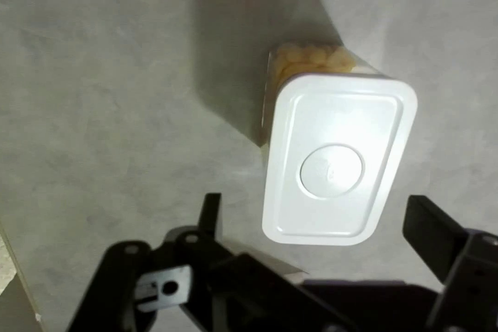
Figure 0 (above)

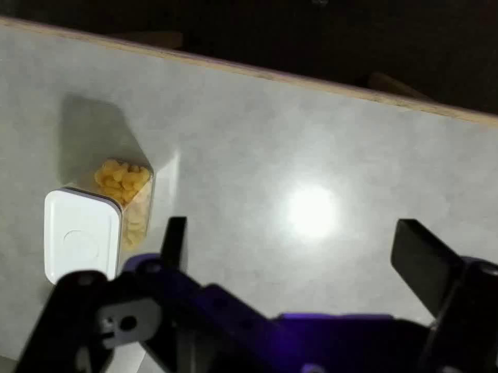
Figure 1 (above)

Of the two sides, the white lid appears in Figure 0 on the right.
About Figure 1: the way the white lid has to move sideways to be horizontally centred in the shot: right.
